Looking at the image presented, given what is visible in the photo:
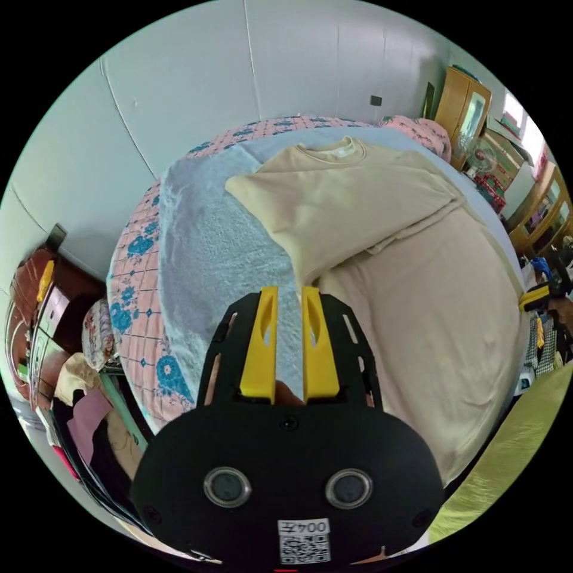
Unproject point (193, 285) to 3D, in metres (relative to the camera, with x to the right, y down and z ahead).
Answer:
(-0.164, -0.009, 0.262)

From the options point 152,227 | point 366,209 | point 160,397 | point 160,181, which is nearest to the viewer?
point 160,397

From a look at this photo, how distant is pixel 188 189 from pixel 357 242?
460 mm

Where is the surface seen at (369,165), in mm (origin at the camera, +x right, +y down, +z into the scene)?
(241, -371, 383)

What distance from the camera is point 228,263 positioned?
283mm

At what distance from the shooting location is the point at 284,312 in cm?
24.9

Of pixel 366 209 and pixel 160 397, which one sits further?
pixel 366 209

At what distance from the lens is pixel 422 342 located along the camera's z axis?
0.697ft

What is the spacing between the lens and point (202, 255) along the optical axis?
29.2 cm

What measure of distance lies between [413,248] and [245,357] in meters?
0.357

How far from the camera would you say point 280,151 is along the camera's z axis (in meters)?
0.381

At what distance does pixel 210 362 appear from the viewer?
0.227ft

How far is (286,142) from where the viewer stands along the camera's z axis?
1.518 feet

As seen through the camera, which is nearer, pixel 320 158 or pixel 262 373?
pixel 262 373

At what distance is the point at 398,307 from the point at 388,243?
4.77 inches

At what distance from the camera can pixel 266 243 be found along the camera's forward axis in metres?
0.296

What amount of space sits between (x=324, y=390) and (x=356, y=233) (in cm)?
26.0

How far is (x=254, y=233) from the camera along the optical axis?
0.307m

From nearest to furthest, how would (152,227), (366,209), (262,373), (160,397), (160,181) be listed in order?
(262,373) < (160,397) < (366,209) < (152,227) < (160,181)

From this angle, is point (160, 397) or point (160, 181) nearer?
point (160, 397)

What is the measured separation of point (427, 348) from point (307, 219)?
305 millimetres

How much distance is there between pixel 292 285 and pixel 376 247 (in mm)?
162

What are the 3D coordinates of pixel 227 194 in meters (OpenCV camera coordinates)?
(-0.151, -0.234, 0.357)
